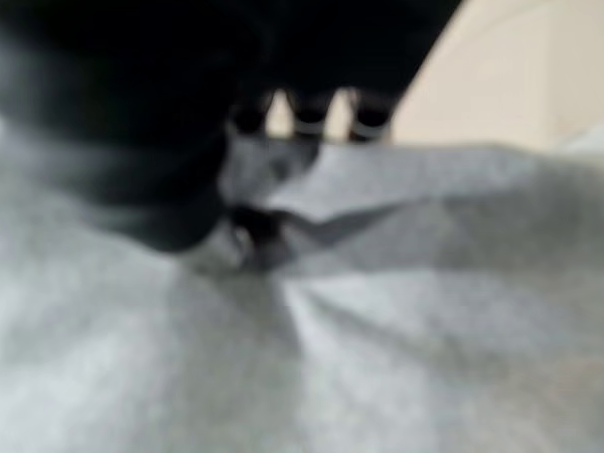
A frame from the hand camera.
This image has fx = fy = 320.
**Of the point at column 467, row 286 and the point at column 424, row 422, which one is farther from the camera?**
the point at column 467, row 286

**Of the point at column 592, row 224 and the point at column 595, row 146, which one is farther from the camera?**
the point at column 595, row 146

**Of the point at column 579, row 294 and the point at column 144, row 180, which one is farther from the camera?**
the point at column 579, row 294

**Check: the point at column 294, row 318 nearer than 0.04 meters to camera?**
no

**Could you tell me how far apart the point at column 424, row 422 and the point at column 579, row 294 really are?**
about 0.063 meters

